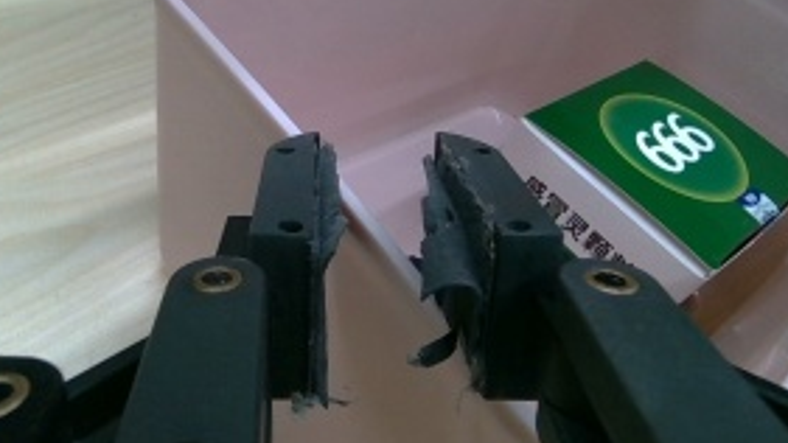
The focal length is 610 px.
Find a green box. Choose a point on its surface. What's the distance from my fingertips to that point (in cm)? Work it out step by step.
Where the fingertips would meet: pixel (380, 197), depth: about 11.4 cm
Green box: pixel (651, 135), depth: about 21.7 cm
Ahead = object depth - fingertip depth = 21.7 - 11.4 = 10.3 cm
Right of the fingertips: about 10.6 cm
Down from the fingertips: about -1.5 cm
Distance = sqrt(ahead^2 + right^2 + down^2) = sqrt(10.3^2 + 10.6^2 + (-1.5)^2) = 14.9 cm
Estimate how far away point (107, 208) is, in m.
0.245
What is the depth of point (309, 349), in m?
0.077
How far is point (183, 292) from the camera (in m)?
0.067
